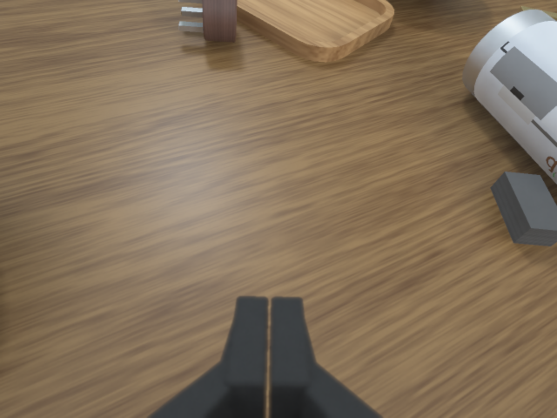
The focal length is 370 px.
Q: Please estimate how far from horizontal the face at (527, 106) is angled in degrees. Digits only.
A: 84
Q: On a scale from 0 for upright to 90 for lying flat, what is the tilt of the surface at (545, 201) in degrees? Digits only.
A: 90
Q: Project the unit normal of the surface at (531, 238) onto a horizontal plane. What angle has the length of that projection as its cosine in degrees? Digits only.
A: 0
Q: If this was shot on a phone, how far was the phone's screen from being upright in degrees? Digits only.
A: 52
